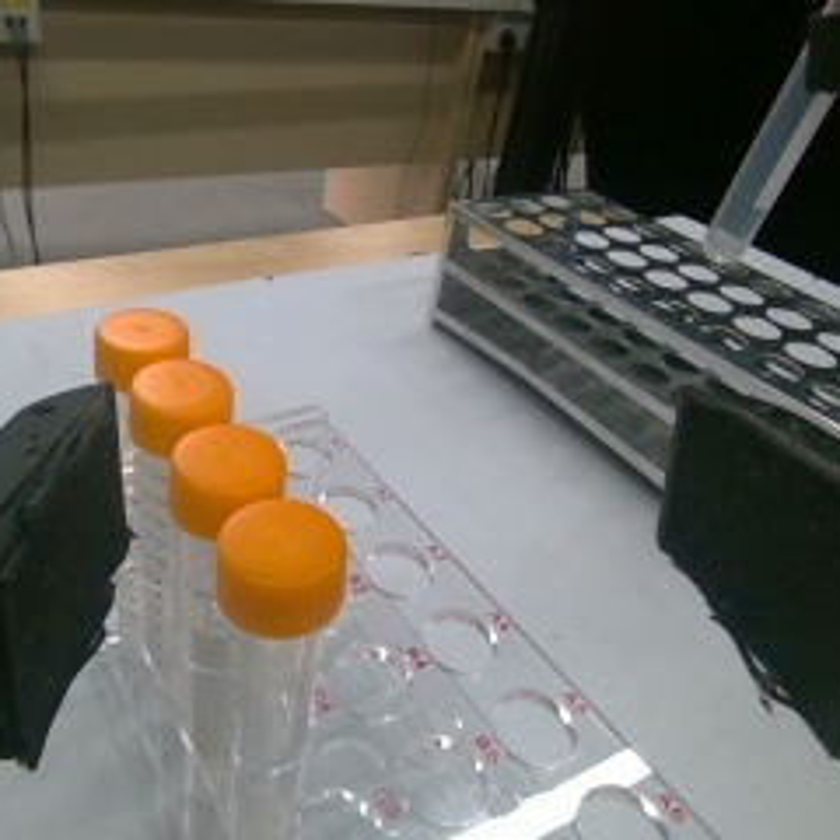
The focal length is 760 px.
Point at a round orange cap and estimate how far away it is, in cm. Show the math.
Location: (176, 390)
Edge pixels: (131, 409), (229, 409)
Size in pixels = 229 − 131 = 98 px
Physical size ≈ 1.9 cm
Depth = focal length × physical size / size in pixels = 760 × 1.9 / 98 = 14.7 cm
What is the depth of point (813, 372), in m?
0.28
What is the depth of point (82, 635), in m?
0.08
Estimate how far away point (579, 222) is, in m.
0.39
